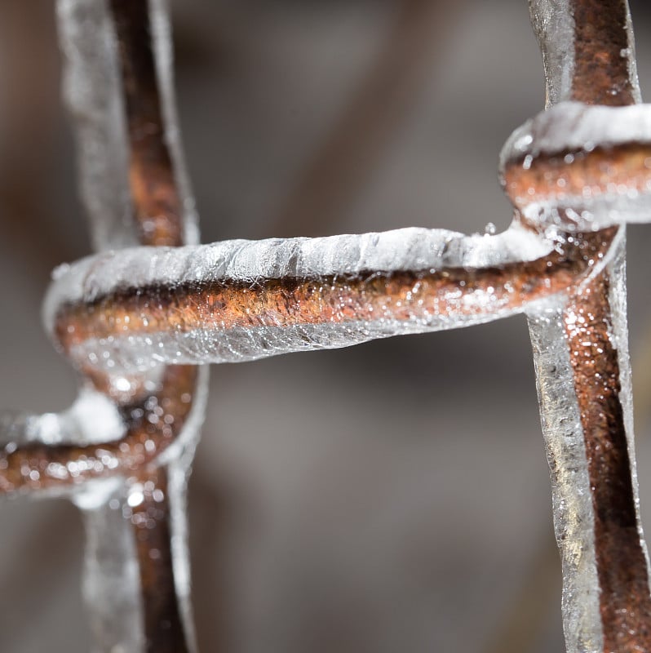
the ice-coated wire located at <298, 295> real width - 1.0 centimetres
